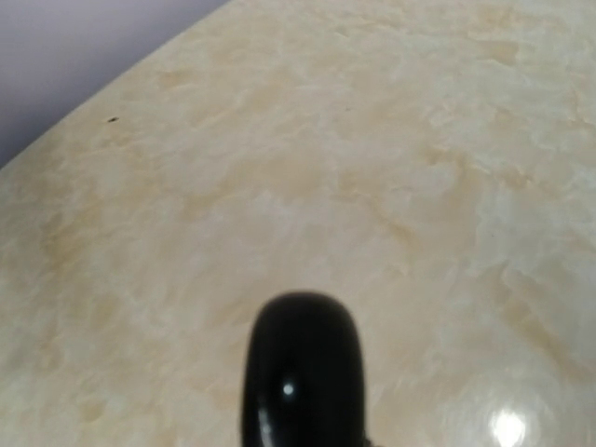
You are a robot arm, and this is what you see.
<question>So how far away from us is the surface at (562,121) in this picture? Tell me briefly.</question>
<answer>266 millimeters.</answer>
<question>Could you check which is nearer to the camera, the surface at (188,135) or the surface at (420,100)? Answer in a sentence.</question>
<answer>It looks like the surface at (420,100) is nearer.</answer>
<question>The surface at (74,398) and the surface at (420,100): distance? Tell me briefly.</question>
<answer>Straight line: 310 millimeters.</answer>
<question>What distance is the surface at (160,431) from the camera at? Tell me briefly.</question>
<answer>Looks like 249 millimeters.</answer>
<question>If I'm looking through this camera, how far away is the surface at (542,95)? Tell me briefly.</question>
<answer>283 millimeters or so.</answer>
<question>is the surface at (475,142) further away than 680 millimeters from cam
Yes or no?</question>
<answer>No</answer>
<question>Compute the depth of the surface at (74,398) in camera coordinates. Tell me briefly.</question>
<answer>285 millimeters from the camera.</answer>
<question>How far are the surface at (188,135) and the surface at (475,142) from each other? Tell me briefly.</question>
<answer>Somewhere around 238 millimeters.</answer>
